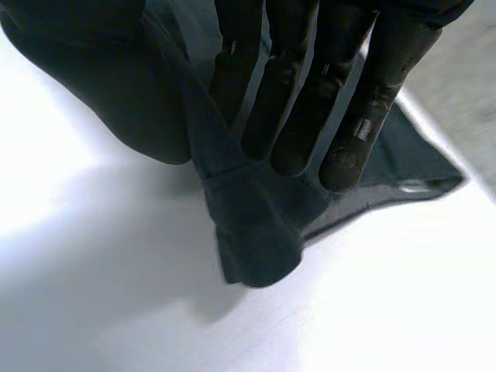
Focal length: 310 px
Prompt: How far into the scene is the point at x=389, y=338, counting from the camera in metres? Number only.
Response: 0.209

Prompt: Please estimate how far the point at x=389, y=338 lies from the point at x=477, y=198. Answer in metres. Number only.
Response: 0.366

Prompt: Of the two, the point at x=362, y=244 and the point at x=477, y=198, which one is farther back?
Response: point at x=477, y=198

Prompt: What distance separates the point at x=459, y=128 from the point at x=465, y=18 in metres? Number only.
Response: 0.182

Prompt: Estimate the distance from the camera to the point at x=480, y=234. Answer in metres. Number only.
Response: 0.391

